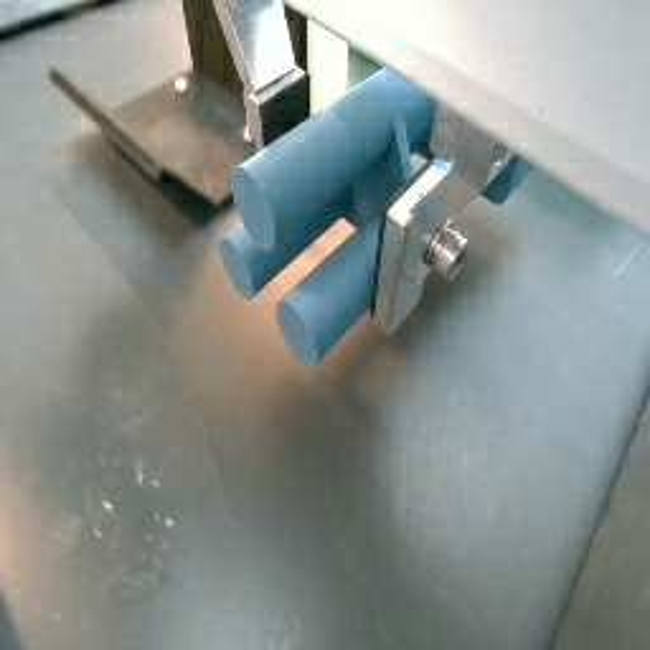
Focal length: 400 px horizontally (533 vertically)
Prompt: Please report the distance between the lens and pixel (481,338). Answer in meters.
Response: The camera is 0.183 m from pixel (481,338).

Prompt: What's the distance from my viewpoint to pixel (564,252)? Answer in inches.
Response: Estimated at 8.3 in.

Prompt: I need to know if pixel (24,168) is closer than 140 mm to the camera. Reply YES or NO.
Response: NO

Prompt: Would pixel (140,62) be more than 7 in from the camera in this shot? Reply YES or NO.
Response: YES

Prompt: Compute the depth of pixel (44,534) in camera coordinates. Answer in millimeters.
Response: Pixel (44,534) sits about 139 mm away.

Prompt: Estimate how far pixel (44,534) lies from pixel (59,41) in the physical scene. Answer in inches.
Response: I'd say 13.7 in.

